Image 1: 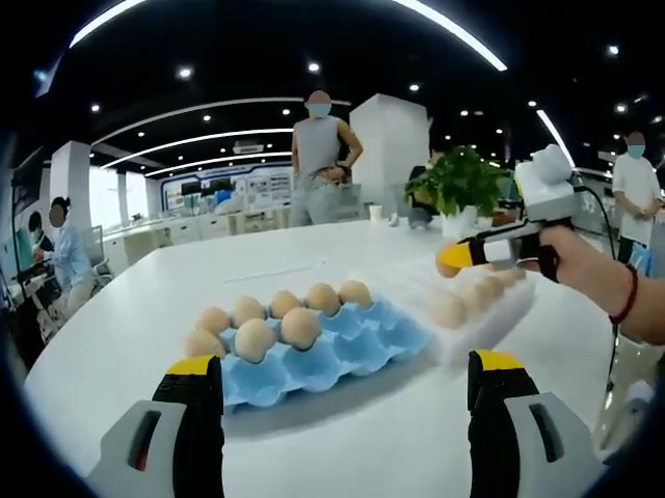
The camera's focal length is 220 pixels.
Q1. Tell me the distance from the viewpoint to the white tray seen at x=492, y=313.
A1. approximately 220 mm

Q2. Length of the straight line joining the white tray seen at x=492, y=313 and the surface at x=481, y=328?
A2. approximately 40 mm

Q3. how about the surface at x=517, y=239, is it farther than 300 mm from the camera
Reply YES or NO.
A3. NO

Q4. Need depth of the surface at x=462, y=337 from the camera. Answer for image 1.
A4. approximately 191 mm

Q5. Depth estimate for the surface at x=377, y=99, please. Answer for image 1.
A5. approximately 2924 mm

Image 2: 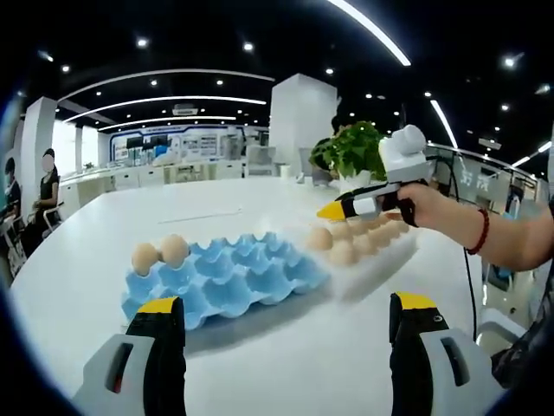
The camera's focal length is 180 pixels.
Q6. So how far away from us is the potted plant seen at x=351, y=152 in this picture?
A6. approximately 668 mm

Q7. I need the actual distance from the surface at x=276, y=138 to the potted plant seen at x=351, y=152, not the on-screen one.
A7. approximately 3389 mm

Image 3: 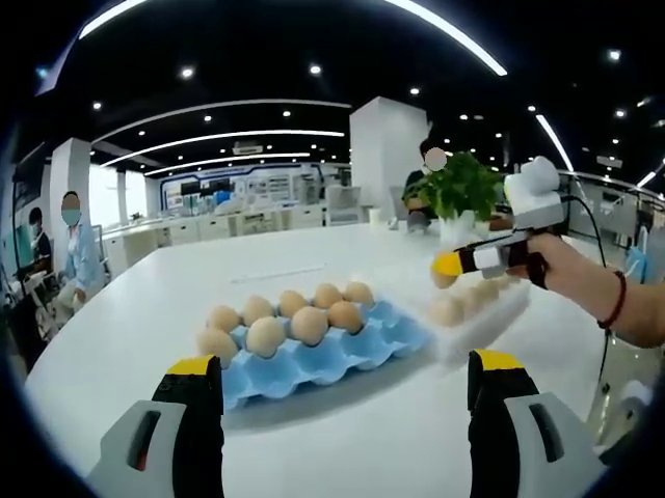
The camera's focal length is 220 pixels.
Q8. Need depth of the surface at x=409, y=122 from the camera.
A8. approximately 3256 mm

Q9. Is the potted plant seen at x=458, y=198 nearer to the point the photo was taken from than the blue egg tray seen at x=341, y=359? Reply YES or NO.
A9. NO

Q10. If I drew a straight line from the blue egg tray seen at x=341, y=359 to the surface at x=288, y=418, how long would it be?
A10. approximately 78 mm

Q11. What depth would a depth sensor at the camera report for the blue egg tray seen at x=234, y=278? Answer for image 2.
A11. approximately 189 mm

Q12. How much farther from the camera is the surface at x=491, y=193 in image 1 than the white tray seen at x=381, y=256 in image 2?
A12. 369 mm

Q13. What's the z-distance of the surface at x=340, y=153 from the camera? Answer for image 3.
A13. approximately 5933 mm

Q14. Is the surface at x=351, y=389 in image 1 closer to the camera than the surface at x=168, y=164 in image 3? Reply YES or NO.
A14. YES

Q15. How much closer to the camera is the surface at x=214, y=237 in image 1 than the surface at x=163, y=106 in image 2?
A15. 2075 mm

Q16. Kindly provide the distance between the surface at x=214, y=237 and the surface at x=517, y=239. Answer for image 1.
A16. approximately 2754 mm

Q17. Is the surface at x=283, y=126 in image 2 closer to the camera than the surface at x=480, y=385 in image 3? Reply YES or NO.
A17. NO

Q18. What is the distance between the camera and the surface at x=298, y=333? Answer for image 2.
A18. approximately 160 mm

